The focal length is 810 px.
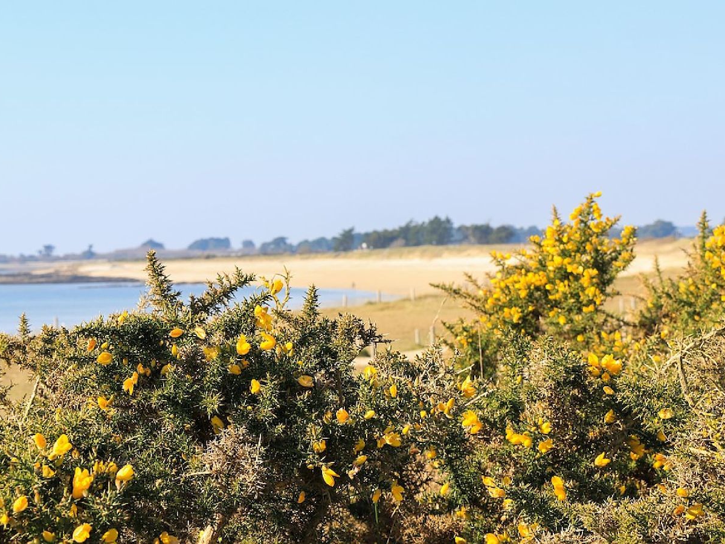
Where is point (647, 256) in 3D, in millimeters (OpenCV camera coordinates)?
(18975, -1022, 53728)

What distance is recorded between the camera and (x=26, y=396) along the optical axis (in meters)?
3.76

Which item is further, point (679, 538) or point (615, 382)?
point (615, 382)

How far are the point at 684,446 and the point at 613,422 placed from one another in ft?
1.33

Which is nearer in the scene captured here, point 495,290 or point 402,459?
point 402,459

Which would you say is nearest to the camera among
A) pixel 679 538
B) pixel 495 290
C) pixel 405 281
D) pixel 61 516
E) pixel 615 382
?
pixel 61 516

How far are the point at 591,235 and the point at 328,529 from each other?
4.73 meters

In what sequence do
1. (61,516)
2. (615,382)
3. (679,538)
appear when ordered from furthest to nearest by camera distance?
(615,382), (679,538), (61,516)

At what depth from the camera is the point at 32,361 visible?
143 inches

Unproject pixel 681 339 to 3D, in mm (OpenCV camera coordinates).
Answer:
(1564, 331, 3966)

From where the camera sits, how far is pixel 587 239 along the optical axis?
7.39 metres

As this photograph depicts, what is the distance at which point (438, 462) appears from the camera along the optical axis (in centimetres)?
353

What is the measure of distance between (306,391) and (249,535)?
2.07 feet

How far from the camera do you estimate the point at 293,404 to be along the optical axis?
3.10m

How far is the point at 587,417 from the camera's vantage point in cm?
360

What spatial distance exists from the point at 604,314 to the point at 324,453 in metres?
4.55

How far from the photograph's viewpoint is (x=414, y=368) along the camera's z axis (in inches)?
144

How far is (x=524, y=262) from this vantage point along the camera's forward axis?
7.79 m

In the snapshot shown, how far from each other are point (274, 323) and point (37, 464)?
1.38 m

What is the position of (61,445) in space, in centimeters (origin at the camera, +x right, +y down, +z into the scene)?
(-91, 53, 246)

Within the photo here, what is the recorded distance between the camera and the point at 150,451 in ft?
9.53

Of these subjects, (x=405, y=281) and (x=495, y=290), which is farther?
(x=405, y=281)

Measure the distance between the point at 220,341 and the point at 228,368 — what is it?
21 cm
